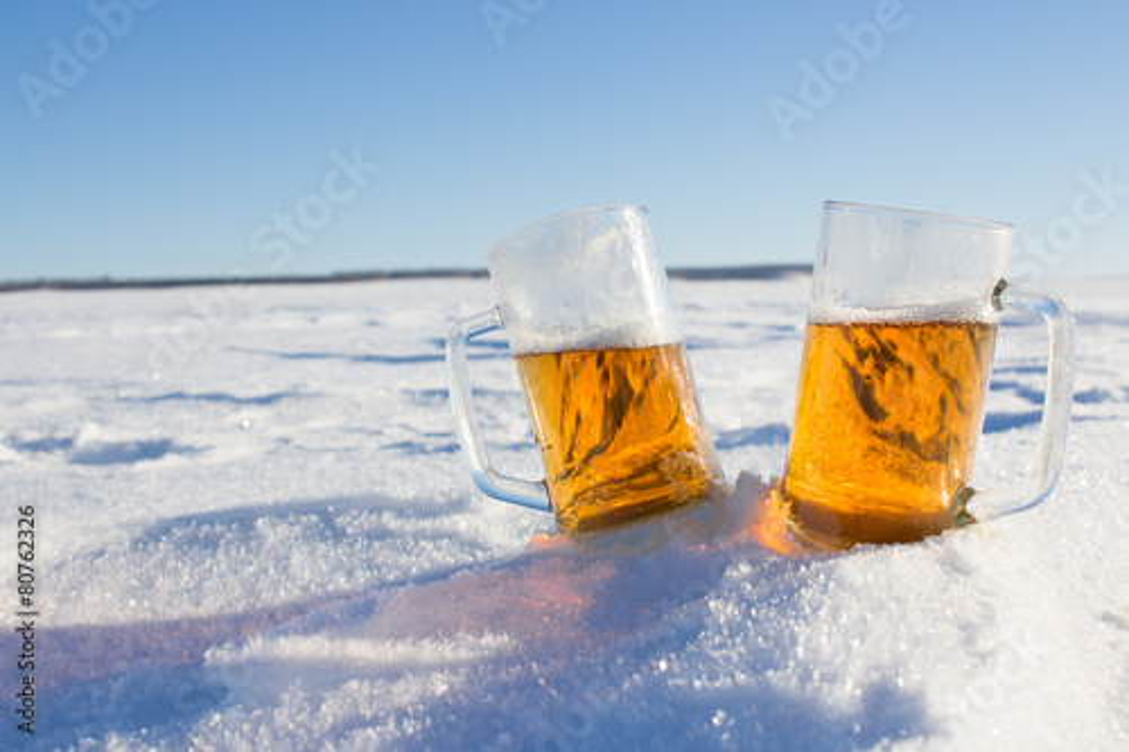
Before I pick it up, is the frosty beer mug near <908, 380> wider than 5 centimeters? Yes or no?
yes
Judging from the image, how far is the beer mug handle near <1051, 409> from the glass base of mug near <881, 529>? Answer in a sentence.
The distance from the beer mug handle near <1051, 409> to the glass base of mug near <881, 529> is 9.5 centimeters.
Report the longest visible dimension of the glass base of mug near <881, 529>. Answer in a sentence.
From one end to the other, the glass base of mug near <881, 529> is roughly 8.0 centimeters.
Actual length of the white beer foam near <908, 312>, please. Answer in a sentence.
In the real world, the longest dimension of the white beer foam near <908, 312> is about 8.2 centimeters.
